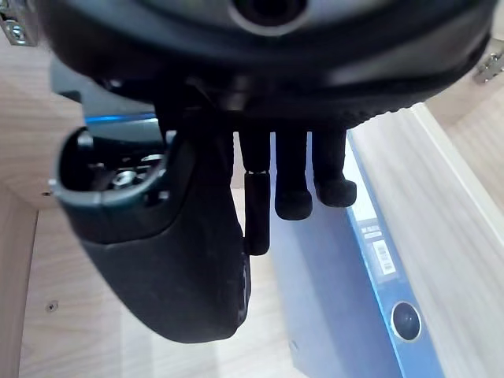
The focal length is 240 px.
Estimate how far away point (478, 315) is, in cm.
14.2
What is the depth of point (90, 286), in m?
0.347
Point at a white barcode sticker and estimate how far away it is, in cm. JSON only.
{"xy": [380, 247], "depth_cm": 18.2}
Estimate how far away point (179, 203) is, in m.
0.047
